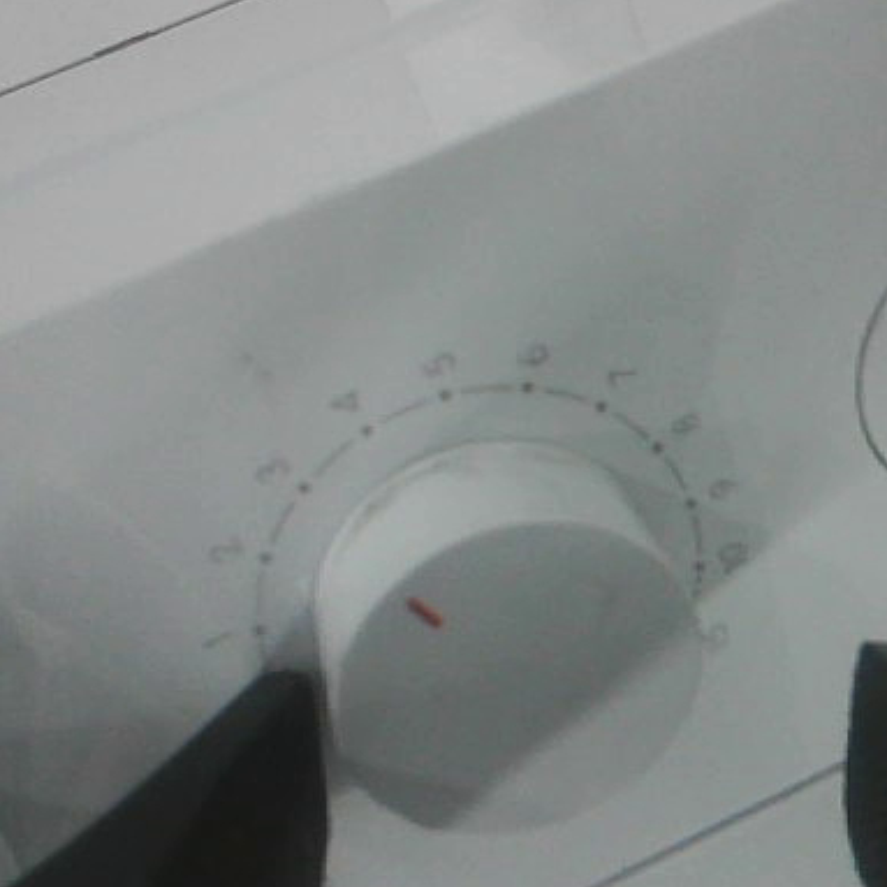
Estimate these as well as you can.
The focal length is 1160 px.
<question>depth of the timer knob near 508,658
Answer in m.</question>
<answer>approximately 0.107 m</answer>
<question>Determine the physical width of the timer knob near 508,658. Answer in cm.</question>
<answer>approximately 3.6 cm</answer>
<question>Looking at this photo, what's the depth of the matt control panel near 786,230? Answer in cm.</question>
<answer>approximately 11.6 cm</answer>
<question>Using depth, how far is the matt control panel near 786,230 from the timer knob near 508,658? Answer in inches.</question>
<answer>approximately 2.0 in</answer>
